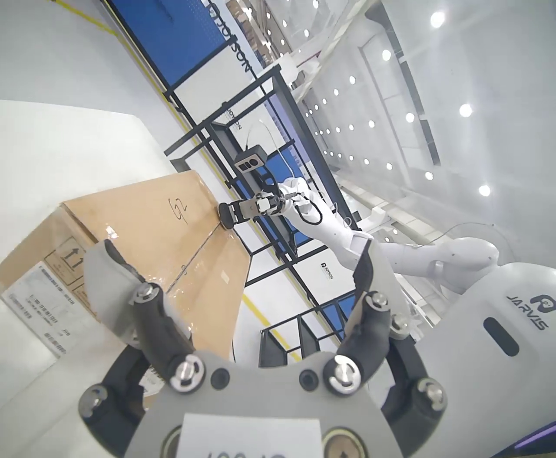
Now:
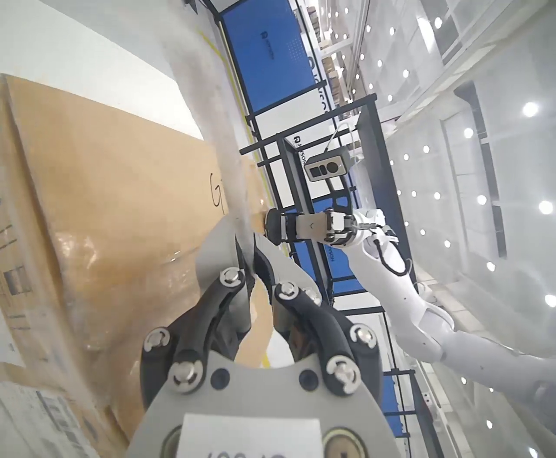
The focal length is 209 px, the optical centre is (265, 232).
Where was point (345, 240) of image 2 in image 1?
[278, 210]
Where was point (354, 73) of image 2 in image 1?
[264, 12]
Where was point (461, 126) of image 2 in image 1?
[379, 50]
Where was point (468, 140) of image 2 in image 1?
[388, 62]
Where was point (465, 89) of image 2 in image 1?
[376, 9]
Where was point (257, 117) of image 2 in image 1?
[176, 90]
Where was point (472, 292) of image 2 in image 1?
[418, 201]
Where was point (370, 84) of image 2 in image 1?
[284, 22]
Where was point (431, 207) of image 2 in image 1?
[368, 136]
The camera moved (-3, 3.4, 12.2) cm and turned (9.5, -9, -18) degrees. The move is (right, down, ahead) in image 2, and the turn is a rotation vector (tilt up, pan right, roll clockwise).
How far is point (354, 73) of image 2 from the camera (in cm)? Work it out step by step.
In image 1: (264, 12)
Lens distortion: too large to triangulate
Depth by eye: about 425.0 cm
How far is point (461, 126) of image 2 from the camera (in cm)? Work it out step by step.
In image 1: (379, 50)
Lens distortion: too large to triangulate
Depth by eye: about 391.4 cm
